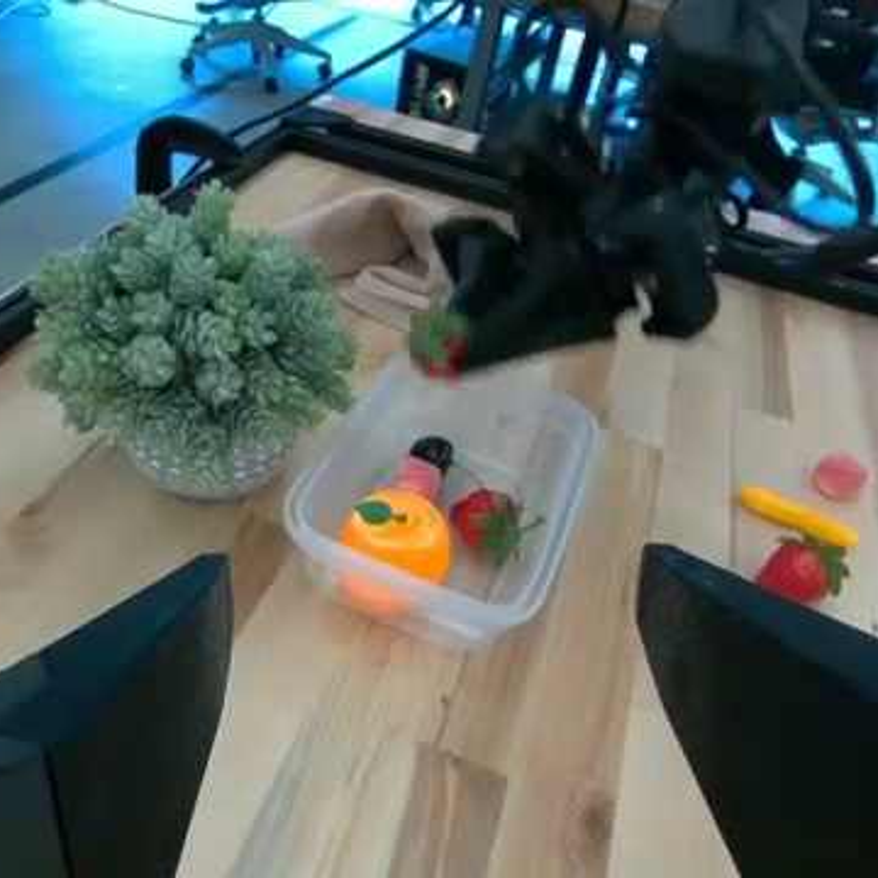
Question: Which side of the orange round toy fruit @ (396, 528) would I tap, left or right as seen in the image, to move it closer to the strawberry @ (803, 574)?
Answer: left

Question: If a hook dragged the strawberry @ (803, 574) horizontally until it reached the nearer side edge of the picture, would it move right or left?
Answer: right

